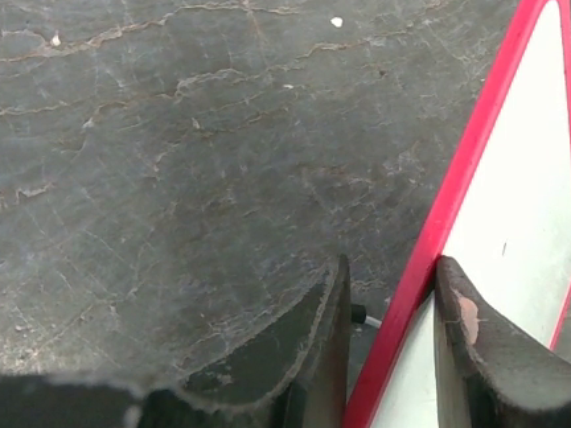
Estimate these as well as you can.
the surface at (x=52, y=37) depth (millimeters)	318
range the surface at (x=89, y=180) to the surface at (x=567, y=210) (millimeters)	245
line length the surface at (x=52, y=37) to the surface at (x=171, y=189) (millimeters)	97
